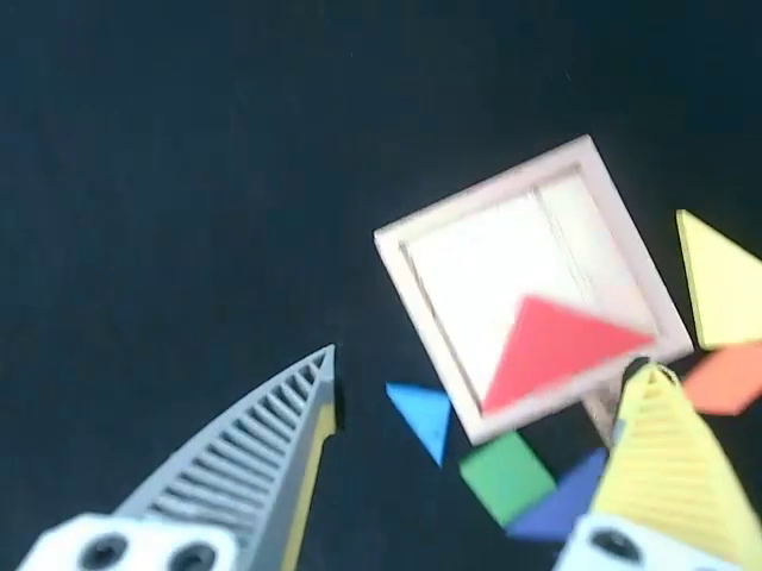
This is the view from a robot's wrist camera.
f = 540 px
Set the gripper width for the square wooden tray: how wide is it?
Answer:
4.8 inches
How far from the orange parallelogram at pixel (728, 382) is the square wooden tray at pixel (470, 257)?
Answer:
5.6 inches
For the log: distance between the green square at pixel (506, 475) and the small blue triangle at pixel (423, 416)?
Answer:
2.0 inches
